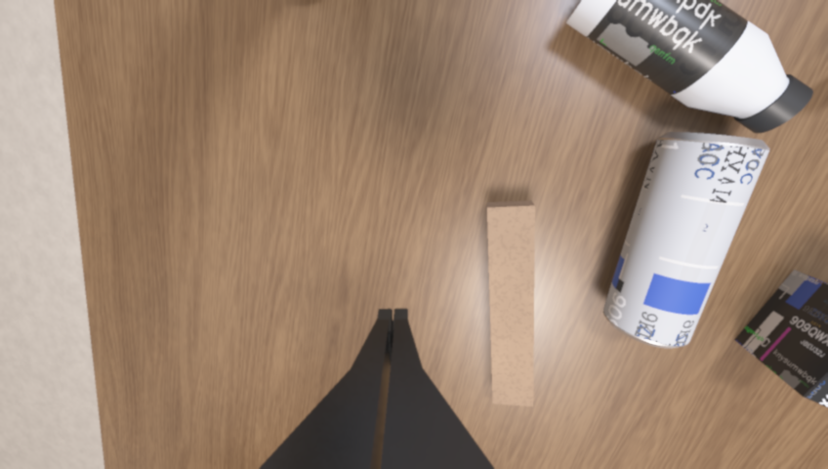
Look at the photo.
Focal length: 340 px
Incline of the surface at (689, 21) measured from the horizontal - 1 deg
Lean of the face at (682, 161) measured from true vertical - 41 deg
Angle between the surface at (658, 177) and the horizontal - 73 deg
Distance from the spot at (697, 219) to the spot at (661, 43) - 10.0 centimeters
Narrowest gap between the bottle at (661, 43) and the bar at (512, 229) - 10.0 centimeters
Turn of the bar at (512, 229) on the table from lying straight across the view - 85 deg
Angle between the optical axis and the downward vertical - 20 deg
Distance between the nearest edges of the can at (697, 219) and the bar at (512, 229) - 4.8 centimeters
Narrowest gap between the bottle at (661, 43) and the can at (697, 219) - 0.5 centimeters
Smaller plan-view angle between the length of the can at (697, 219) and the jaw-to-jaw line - 83 deg
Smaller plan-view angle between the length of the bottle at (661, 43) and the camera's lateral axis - 33 deg
